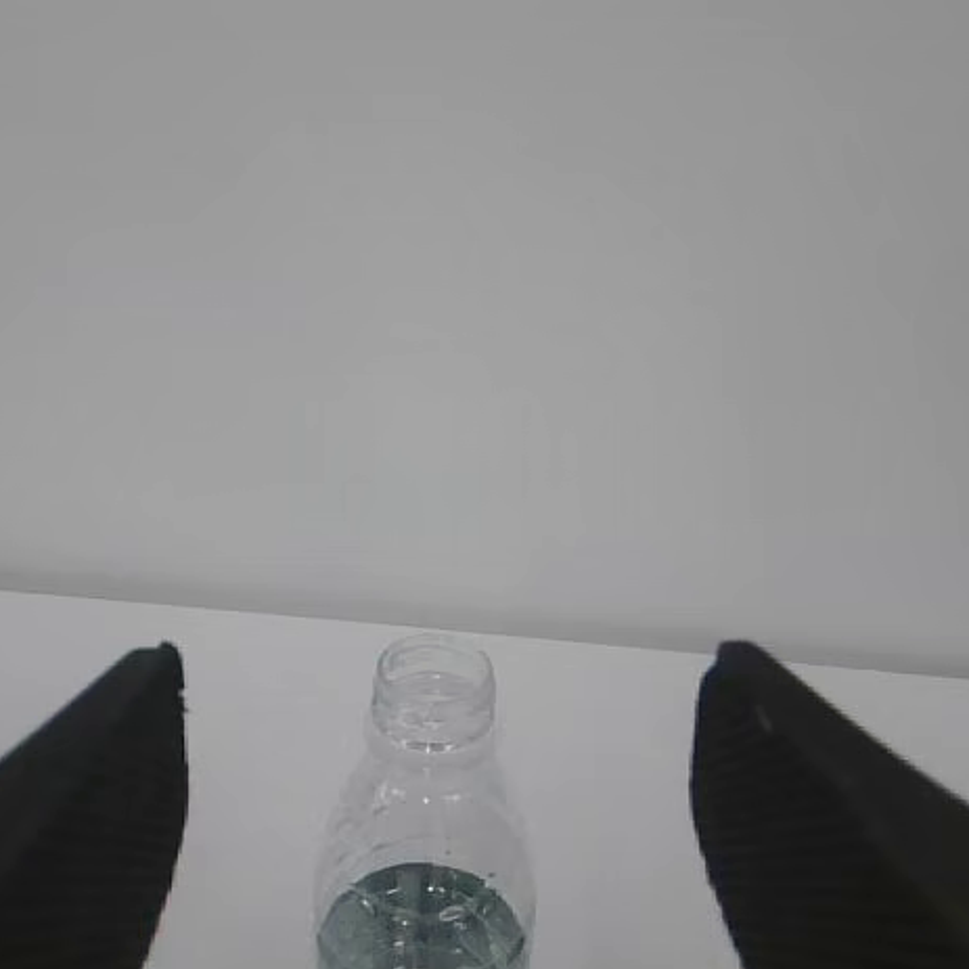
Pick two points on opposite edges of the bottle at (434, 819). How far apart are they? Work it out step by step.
True span: about 4.8 cm
Edge pixels: (331, 819), (520, 819)
Apparent span = 520 - 331 = 189 px
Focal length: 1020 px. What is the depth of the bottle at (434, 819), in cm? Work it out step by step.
Depth = focal length * true span / apparent span = 1020 * 4.8 / 189 = 25.9 cm
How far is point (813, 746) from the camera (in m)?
0.092
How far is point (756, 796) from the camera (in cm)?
9.9
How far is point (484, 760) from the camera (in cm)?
24.8
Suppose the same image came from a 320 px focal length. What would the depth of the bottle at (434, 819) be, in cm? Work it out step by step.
Depth = focal length * true span / apparent span = 320 * 4.8 / 189 = 8.1 cm
